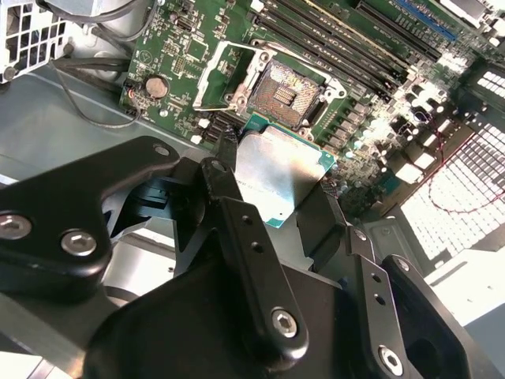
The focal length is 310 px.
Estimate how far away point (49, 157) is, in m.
0.227
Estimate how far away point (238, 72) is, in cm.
29.3
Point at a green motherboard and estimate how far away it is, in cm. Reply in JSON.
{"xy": [349, 74], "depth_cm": 28.9}
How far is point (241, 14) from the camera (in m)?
0.265
